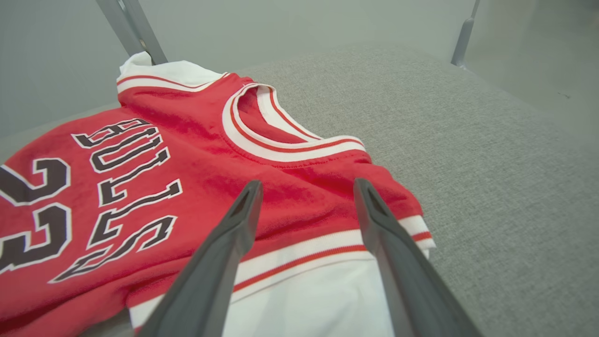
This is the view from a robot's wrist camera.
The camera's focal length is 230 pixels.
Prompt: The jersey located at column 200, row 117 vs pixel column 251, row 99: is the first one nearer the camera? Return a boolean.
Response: true

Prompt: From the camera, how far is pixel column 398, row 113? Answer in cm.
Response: roughly 21.7 centimeters

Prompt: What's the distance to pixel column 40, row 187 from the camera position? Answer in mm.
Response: roughly 164 millimeters

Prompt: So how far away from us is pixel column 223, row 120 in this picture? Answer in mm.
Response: roughly 204 millimeters

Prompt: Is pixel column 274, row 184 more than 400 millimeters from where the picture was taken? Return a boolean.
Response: false

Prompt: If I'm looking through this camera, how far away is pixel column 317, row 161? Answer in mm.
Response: roughly 159 millimeters

